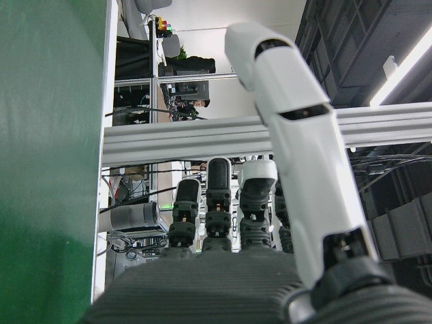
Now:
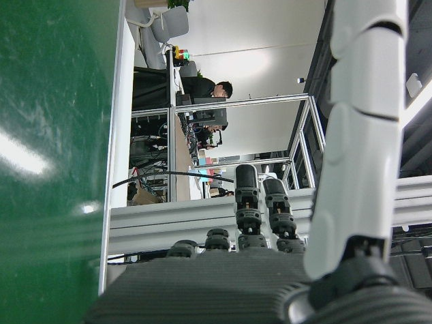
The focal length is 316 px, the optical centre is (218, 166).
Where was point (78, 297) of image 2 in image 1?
[87, 153]
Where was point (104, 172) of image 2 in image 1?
[103, 75]
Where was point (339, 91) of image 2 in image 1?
moved
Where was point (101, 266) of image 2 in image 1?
[102, 146]
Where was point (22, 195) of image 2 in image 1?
[53, 48]
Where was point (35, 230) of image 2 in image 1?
[61, 80]
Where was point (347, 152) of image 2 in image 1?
moved
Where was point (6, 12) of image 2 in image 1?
out of view
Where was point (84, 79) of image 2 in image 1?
out of view
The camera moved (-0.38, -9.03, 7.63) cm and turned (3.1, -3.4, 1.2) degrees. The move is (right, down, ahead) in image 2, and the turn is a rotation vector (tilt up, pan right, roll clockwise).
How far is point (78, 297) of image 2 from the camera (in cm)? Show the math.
Same point in image 1: (87, 153)
Lens distortion: small
Corrected for the turn = (87, 153) rotated by (-3.1, 3.4, -1.2) degrees = (108, 173)
Shift in y = 173 - 297 = -124 px
Pixels from centre = 173 - 166 = 7 px
Depth = (focal length * move down - pixels from centre * move ahead) / shift = (316 * (-9.03) - 7 * 7.63) / (-124) = (-2853.48 - 53.41) / (-124) = -2906.89 / (-124) = 23.4 cm
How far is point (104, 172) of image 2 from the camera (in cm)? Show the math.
Same point in image 1: (103, 75)
Lens distortion: small
Corrected for the turn = (103, 75) rotated by (-3.1, 3.4, -1.2) degrees = (124, 97)
Shift in y = 97 - 172 = -75 px
Pixels from centre = 97 - 166 = -69 px
Depth = (focal length * move down - pixels from centre * move ahead) / shift = (316 * (-9.03) - (-69) * 7.63) / (-75) = (-2853.48 - (-526.47)) / (-75) = -2327.01 / (-75) = 31.0 cm
